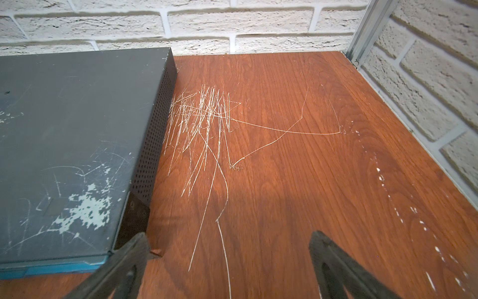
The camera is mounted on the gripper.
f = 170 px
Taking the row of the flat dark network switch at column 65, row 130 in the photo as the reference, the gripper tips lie below it.
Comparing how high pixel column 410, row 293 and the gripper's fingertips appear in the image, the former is lower.
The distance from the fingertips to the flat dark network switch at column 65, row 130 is 8.7 inches.
